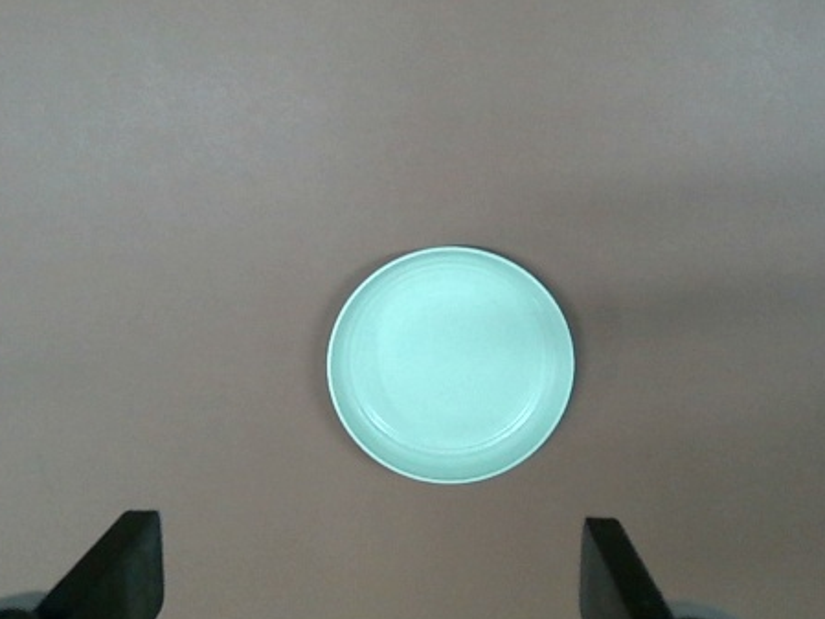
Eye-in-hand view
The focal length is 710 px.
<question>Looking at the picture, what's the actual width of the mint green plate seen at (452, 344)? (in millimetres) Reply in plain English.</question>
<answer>The span of the mint green plate seen at (452, 344) from edge to edge is 200 mm.</answer>
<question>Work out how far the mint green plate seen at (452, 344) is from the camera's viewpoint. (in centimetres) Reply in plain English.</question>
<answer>The mint green plate seen at (452, 344) lies at roughly 59.9 cm from the camera.</answer>
